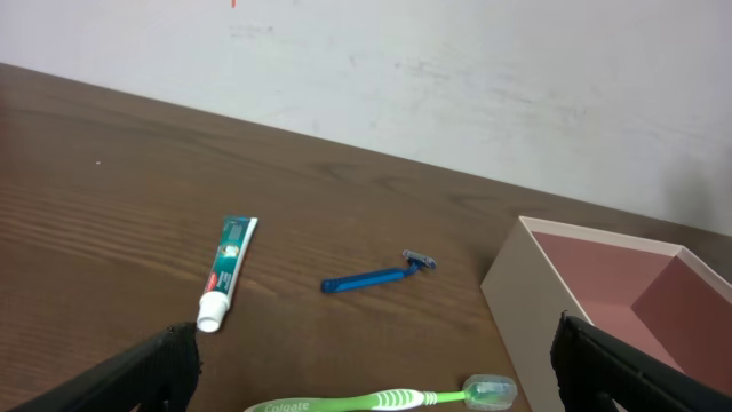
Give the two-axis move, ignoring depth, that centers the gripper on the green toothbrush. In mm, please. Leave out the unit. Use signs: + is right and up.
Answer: +85, -166
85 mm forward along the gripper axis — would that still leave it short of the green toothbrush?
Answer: yes
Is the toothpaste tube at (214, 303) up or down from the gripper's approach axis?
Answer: down
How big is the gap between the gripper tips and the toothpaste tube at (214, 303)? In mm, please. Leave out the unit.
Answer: 208
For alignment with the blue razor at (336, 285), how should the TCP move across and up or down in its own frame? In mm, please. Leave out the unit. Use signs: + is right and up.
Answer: -28, -136
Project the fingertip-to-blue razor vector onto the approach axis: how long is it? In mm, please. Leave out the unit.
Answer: 196
